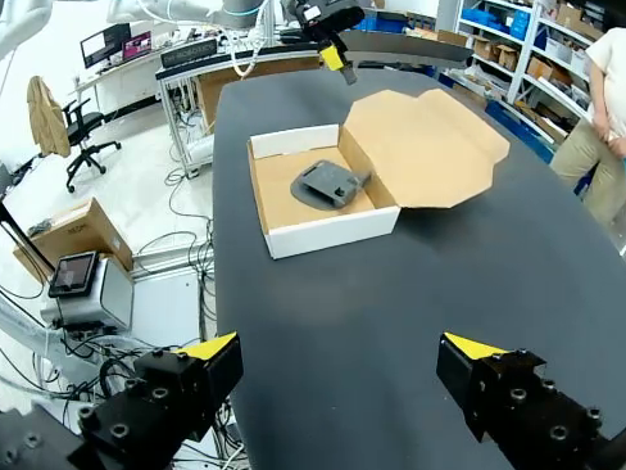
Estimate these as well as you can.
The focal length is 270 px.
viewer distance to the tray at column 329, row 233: 27.7cm
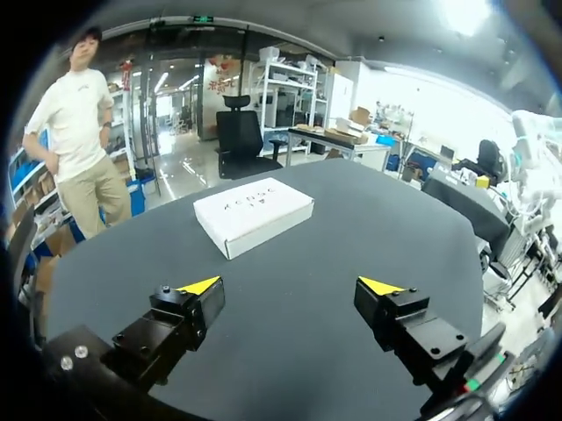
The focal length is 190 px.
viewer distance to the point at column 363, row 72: 315.2cm
